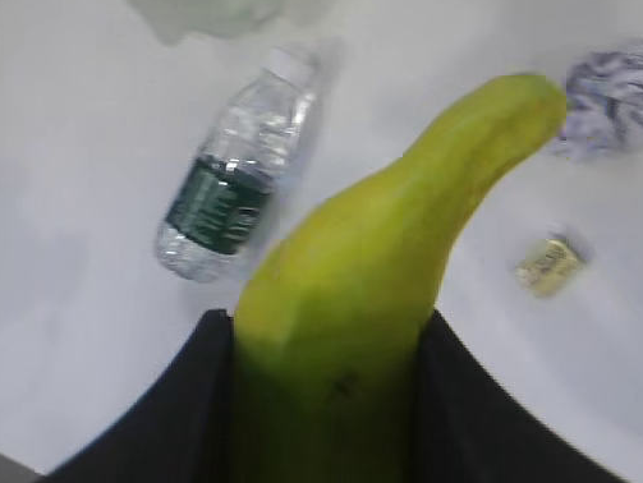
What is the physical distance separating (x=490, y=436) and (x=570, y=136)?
11.13 inches

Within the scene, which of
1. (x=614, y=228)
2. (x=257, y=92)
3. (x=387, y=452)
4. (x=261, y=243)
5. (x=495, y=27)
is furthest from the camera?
(x=261, y=243)

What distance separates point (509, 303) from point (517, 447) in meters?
0.310

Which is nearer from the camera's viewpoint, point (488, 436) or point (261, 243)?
point (488, 436)

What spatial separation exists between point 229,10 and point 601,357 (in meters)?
0.382

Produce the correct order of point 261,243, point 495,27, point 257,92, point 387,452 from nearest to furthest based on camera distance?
point 387,452 → point 495,27 → point 257,92 → point 261,243

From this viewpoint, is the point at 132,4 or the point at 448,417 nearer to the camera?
the point at 448,417

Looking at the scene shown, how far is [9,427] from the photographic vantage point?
2.188 feet

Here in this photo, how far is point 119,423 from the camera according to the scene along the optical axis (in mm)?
81

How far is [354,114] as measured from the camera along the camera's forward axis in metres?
0.443

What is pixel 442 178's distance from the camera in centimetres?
9.4

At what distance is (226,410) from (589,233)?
0.998 feet

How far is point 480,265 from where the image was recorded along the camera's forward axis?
0.384 metres

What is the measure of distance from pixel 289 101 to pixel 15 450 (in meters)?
0.471

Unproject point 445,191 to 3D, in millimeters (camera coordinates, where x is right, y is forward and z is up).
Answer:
(19, 94, 8)

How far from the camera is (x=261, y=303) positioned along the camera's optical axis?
94 millimetres

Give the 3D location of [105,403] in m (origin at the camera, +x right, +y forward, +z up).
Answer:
(-0.194, 0.581, -0.145)

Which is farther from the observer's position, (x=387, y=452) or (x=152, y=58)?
(x=152, y=58)

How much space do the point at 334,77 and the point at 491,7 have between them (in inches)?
4.78

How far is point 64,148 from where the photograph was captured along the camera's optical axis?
646mm

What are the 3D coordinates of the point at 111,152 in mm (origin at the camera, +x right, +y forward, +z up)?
(-202, 601, 86)

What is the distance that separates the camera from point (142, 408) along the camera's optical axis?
8.4cm

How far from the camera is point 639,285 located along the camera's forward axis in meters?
0.334
